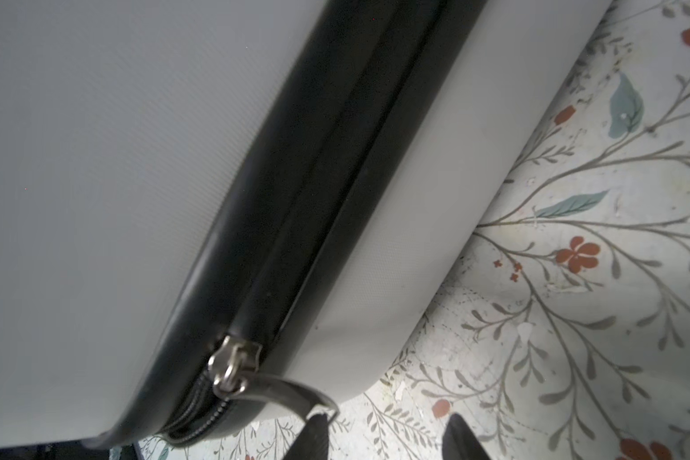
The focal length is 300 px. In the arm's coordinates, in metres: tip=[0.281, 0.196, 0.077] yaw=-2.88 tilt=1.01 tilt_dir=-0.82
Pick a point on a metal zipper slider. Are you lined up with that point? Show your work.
Metal zipper slider: at (230, 365)
Spot straight below the gripper: (465, 416)
Offset right in the image ≈ -0.014 m
Offset up in the image ≈ 0.017 m
Image right, in the arm's axes = (cos(yaw), sin(yaw)) = (cos(-2.88), sin(-2.88)) = (-0.966, -0.259)
Image up, in the arm's axes = (-sin(yaw), cos(yaw)) = (0.259, -0.966)
Move = offset right × image right + offset up × image up = -0.014 × (-0.966, -0.259) + 0.017 × (0.259, -0.966) = (0.018, -0.013) m
Goal = tip + move = (0.281, 0.196) + (0.018, -0.013) = (0.299, 0.183) m
Distance to move = √(0.018² + (-0.013)²) = 0.022 m
Lined up (within 0.02 m)? 0.022 ≥ 0.02, so no
